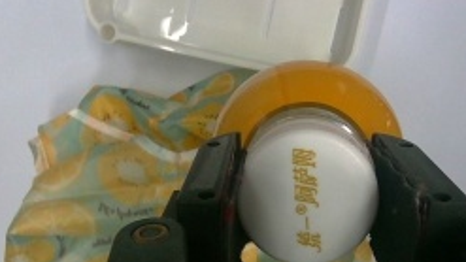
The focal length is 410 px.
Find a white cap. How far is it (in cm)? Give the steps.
Position in the image: (308, 198)
Endpoints: (242, 187), (376, 187)
Apparent span = 376 - 242 = 134 px
True span ≈ 3.0 cm
Depth = focal length * true span / apparent span = 410 * 3.0 / 134 = 9.2 cm
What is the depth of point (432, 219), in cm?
7.4
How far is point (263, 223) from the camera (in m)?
0.093
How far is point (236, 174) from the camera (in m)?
0.094
